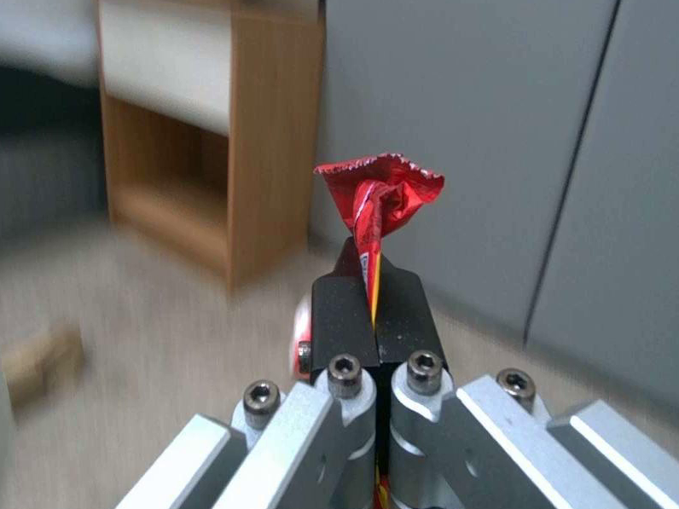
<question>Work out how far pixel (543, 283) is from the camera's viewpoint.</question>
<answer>About 73.9 centimeters</answer>
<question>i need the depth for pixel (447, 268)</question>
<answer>About 82.6 centimeters</answer>
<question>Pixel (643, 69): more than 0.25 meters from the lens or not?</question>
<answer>Yes</answer>
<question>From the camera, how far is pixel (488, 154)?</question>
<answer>About 73.6 centimeters</answer>
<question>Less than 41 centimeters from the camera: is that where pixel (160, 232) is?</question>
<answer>No</answer>
